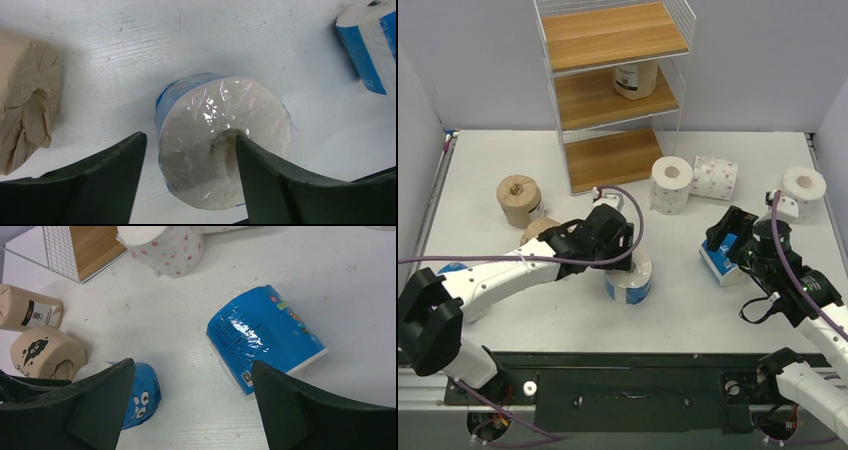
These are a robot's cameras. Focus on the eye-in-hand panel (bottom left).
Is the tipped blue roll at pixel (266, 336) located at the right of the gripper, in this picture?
yes
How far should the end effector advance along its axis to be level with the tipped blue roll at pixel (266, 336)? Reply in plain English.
In the pointing direction, the distance still to close between the jaws and the tipped blue roll at pixel (266, 336) is 0.056m.
